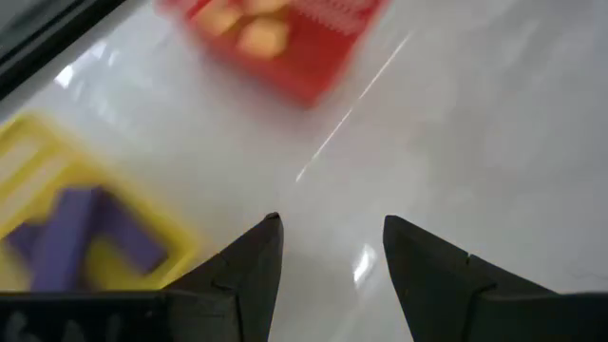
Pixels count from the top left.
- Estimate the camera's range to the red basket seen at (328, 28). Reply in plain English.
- I'd say 293 mm.
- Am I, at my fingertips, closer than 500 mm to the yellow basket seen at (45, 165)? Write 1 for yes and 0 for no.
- 1
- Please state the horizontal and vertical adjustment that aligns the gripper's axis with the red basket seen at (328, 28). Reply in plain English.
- The gripper should go 10 mm right and 86 mm up.
